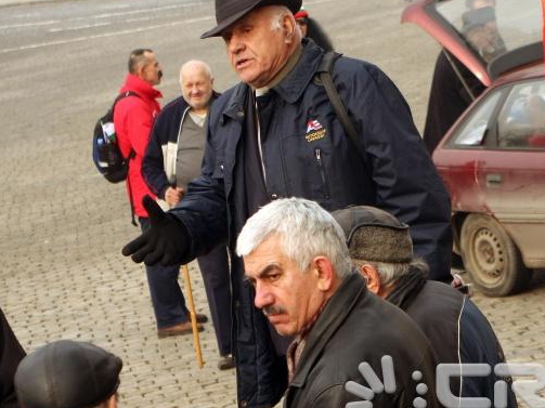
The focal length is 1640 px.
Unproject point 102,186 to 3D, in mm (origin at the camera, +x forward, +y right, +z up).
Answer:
(19385, -2006, 204)

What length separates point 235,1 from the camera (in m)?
5.66

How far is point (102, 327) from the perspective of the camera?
1218 centimetres

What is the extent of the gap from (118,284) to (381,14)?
1850 cm

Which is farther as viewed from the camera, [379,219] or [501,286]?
[501,286]

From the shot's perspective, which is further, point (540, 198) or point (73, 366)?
point (540, 198)

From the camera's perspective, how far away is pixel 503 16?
12.3 metres

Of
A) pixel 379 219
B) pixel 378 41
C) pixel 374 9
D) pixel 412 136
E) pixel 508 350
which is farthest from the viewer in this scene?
pixel 374 9

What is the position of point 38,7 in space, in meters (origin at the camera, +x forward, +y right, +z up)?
(50.87, -7.22, 6.09)

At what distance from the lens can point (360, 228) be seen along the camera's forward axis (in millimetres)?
4580

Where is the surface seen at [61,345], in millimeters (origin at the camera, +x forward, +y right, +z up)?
(3987, -513, -345)

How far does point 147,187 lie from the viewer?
10946 millimetres

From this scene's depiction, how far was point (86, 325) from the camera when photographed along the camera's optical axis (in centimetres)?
1234

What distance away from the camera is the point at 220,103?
19.8ft

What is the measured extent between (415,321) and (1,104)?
25867 millimetres

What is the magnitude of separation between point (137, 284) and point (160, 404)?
3.89m

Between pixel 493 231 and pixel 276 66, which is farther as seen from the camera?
pixel 493 231

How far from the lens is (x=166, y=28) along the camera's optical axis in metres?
36.1

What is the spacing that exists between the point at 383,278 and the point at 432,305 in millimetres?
162

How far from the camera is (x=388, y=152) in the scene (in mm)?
5536

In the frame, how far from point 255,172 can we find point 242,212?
0.51 ft

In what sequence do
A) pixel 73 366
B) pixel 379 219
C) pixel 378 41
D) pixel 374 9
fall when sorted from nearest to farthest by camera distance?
1. pixel 73 366
2. pixel 379 219
3. pixel 378 41
4. pixel 374 9

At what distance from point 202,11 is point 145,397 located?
29.7m
